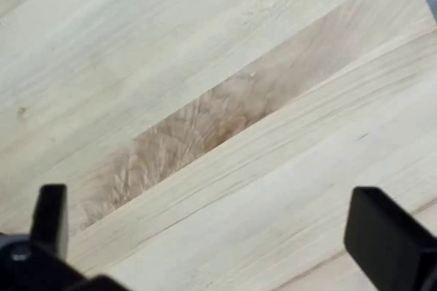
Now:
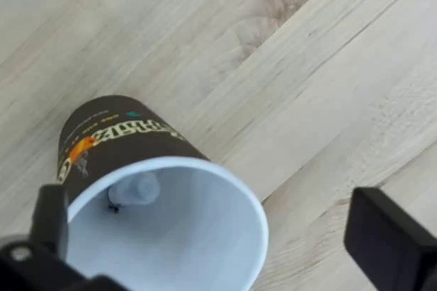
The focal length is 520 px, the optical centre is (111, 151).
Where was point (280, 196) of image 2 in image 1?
out of view
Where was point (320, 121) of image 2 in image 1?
[145, 277]
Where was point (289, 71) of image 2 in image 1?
[122, 238]
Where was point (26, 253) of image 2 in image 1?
on the gripper
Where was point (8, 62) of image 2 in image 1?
out of view
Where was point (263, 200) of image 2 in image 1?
out of view
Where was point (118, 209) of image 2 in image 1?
out of view
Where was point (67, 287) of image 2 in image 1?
on the gripper
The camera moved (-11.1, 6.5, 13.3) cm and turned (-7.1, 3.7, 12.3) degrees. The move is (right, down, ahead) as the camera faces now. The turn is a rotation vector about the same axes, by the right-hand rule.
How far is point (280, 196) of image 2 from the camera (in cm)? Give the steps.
In image 1: out of view, so can't triangulate
Depth ≈ 33.7 cm
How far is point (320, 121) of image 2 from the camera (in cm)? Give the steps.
In image 1: (145, 277)
Lens distortion: small
Corrected for the turn = (145, 277) rotated by (7.1, -3.7, -12.3) degrees = (130, 204)
Shift in x = 130 - 320 = -190 px
Pixels from centre = 130 - 111 = 19 px
Depth = (focal length × move right - pixels from centre × move ahead) / shift = (520 × (-11.1) - 19 × 13.3) / (-190) = (-5772 - 252.7) / (-190) = -6024.7 / (-190) = 31.7 cm
